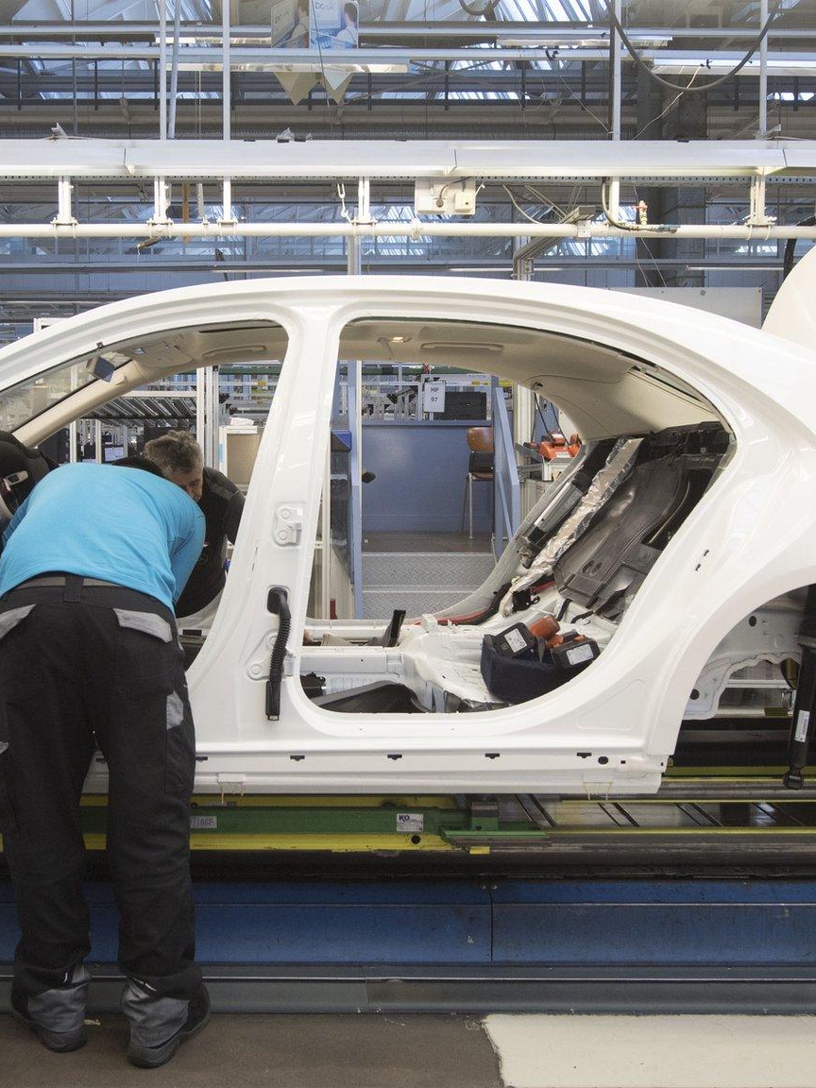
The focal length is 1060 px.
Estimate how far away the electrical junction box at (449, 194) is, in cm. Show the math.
Endpoints: (414, 195), (477, 196)
Real span ≈ 28.6 cm
Apparent span = sqrt((477 - 414)^2 + (196 - 195)^2) = 63 px
Depth = focal length * real span / apparent span = 1060 * 28.6 / 63 = 481.2 cm
